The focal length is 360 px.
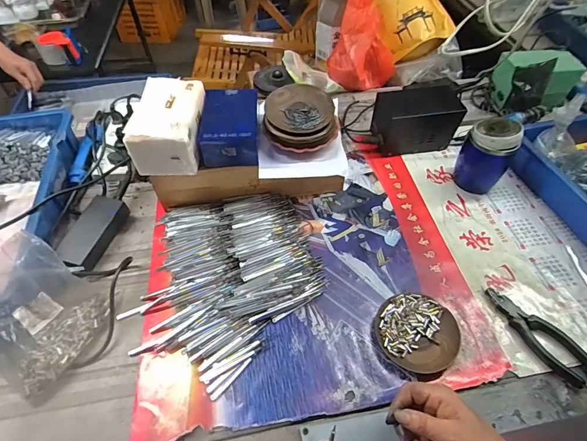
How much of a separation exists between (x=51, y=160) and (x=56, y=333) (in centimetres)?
31.2

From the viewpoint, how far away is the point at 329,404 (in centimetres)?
46.1

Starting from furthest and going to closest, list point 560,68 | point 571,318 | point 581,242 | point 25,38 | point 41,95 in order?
point 25,38
point 41,95
point 560,68
point 581,242
point 571,318

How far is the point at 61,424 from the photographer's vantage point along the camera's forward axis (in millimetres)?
453

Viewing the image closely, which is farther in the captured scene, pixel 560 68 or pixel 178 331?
pixel 560 68

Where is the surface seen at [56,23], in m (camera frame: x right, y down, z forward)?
(-0.854, -0.711, 1.306)

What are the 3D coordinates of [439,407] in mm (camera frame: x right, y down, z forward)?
(163, 208, 395)

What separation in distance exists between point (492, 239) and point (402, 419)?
37.9 centimetres

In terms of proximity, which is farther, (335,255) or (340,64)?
(340,64)

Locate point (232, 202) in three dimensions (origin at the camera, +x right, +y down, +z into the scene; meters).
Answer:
(-0.110, -0.033, 0.649)

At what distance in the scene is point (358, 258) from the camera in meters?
0.600

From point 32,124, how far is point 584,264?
41.74 inches

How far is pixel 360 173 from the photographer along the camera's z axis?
0.728 m

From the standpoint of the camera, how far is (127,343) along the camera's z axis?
525 mm

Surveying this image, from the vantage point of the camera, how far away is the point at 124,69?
1837 millimetres

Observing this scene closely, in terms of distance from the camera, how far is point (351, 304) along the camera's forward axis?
55.1cm

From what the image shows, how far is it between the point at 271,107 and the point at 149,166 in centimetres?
22.2

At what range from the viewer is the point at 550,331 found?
0.512 m

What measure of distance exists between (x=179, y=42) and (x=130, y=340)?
2154 millimetres

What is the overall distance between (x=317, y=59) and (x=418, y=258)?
69.2 cm

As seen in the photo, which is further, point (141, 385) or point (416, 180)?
point (416, 180)

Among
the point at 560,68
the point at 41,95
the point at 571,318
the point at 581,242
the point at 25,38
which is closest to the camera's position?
the point at 571,318

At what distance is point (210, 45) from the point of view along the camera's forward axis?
1.525 metres
